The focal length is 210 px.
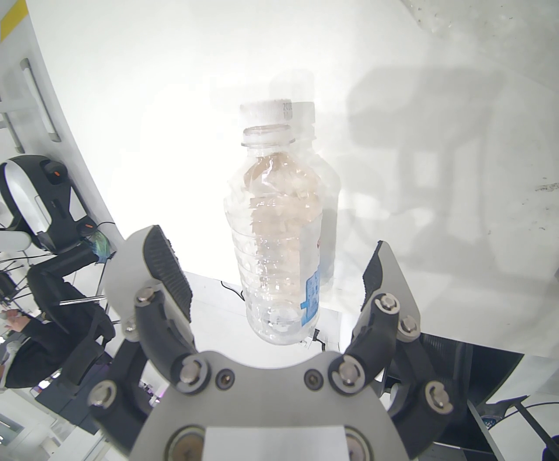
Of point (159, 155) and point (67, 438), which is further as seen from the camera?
point (67, 438)

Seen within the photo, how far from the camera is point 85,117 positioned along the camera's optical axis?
8.31 inches

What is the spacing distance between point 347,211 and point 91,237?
1969 mm

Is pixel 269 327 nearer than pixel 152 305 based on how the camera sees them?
No

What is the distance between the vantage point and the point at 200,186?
20.0 centimetres

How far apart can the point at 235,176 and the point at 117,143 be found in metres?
0.147

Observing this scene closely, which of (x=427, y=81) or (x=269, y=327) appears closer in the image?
(x=427, y=81)

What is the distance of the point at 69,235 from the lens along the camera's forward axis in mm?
1370

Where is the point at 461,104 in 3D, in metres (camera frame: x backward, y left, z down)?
(-0.103, -0.100, -0.068)

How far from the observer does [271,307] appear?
15.7 centimetres

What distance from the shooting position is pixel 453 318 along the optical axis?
0.171m

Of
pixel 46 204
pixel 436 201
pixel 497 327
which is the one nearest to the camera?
pixel 436 201

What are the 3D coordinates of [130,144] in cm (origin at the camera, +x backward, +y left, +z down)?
(-20.6, 14.5, -9.1)

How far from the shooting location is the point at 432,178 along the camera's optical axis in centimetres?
12.6

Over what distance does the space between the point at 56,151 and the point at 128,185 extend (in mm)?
1696

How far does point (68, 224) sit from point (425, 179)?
1.947m

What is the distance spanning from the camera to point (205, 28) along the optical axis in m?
0.128

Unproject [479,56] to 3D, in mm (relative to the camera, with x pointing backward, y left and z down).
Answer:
(-89, -102, -87)

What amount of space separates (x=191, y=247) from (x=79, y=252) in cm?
174.9

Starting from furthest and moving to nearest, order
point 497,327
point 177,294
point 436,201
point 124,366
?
point 497,327 > point 436,201 > point 177,294 > point 124,366

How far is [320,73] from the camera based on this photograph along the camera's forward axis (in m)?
0.120

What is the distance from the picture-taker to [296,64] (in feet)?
0.399

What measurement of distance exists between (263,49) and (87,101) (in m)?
0.200
